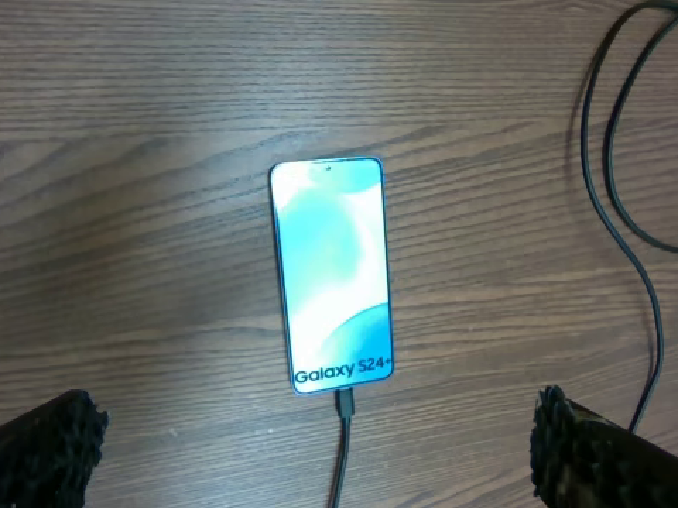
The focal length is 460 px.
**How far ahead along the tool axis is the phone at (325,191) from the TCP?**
217 millimeters along the approach axis.

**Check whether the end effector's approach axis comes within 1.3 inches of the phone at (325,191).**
Yes

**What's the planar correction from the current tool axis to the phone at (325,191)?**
You'd move 3 millimeters to the right and 23 millimeters down.

